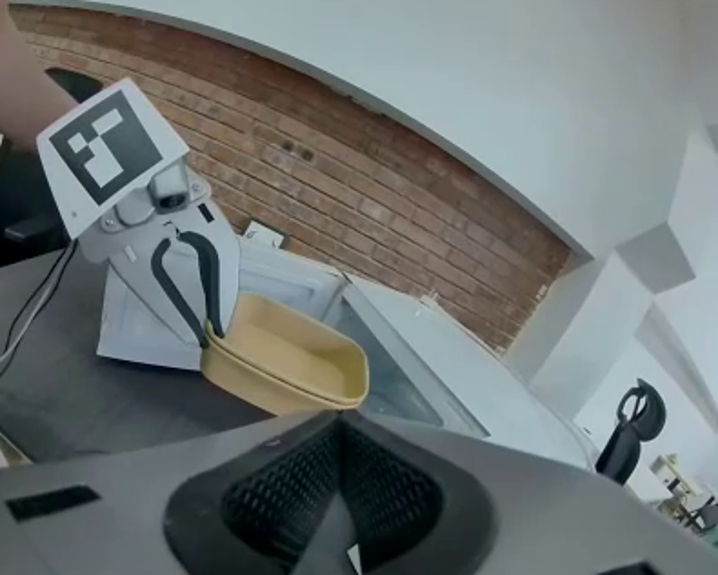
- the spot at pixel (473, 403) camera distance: 10.9 inches.
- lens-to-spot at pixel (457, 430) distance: 10.3 inches.
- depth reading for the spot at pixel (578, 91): 25.9 inches.
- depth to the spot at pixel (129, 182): 5.1 inches.
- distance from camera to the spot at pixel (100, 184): 4.6 inches.
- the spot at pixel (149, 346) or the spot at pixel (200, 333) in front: The spot at pixel (200, 333).
